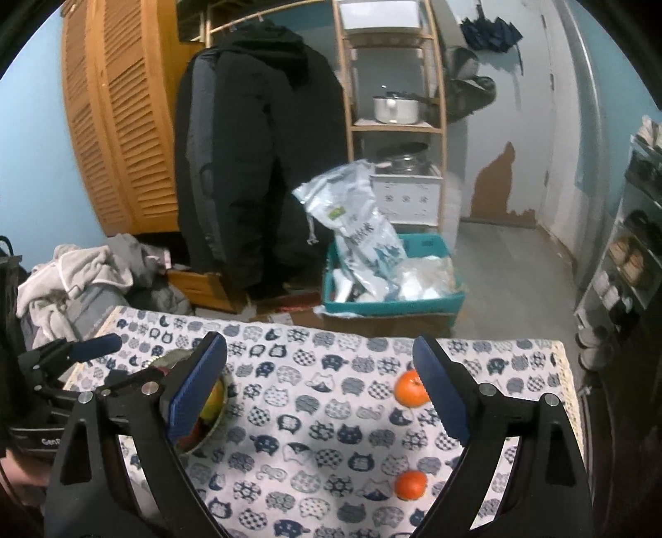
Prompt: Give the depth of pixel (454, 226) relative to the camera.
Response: Approx. 108.0 centimetres

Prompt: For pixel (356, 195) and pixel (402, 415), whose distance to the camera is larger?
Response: Pixel (356, 195)

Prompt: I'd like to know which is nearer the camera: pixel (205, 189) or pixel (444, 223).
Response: Pixel (205, 189)

